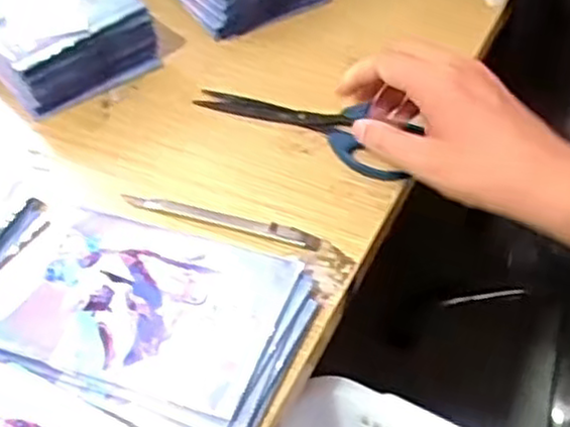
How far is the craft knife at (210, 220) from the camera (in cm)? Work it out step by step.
Opposite edges: (125, 195), (322, 244)
Actual size across the view ~ 14.6 cm
Size in pixels = sqrt((322 - 125)**2 + (244 - 195)**2) = 203 px
Focal length ~ 720 px
Distance = focal length * actual size / size in pixels = 720 * 14.6 / 203 = 51.8 cm
